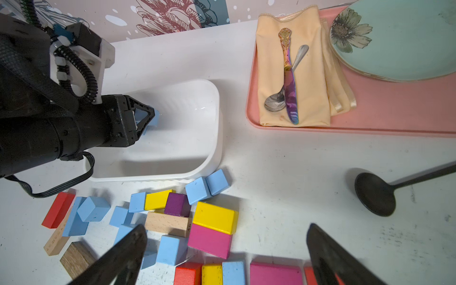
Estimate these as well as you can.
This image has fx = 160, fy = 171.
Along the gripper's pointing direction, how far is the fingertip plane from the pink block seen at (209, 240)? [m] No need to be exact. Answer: Around 0.08 m to go.
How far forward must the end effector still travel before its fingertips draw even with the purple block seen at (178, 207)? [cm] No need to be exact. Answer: 11 cm or so.
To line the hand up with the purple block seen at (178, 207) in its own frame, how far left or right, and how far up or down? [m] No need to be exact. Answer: In the gripper's own frame, pointing the fingers straight at the purple block seen at (178, 207) calls for a shift of 0.07 m left and 0.10 m down.
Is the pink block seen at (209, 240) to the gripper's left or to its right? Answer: Left!
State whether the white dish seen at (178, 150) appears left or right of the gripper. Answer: The answer is left.
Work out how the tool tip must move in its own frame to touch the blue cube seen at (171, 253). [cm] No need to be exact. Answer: In the end effector's own frame, reaching the blue cube seen at (171, 253) takes a move of 7 cm left, 13 cm down and 7 cm forward.
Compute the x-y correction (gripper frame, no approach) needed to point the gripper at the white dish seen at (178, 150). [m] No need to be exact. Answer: The sideways and vertical offset from the gripper's axis to the white dish seen at (178, 150) is 0.10 m left and 0.07 m down.
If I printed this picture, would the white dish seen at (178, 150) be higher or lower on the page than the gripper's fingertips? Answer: The white dish seen at (178, 150) is higher in the picture.
